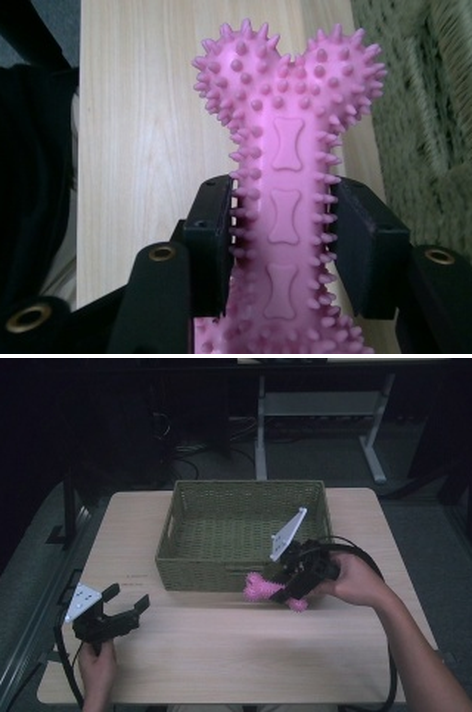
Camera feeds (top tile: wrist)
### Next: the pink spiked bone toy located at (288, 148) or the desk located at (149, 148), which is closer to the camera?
The pink spiked bone toy

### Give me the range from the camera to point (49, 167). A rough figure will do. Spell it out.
Thirty-four centimetres

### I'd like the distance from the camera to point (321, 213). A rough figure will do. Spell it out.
Eight centimetres

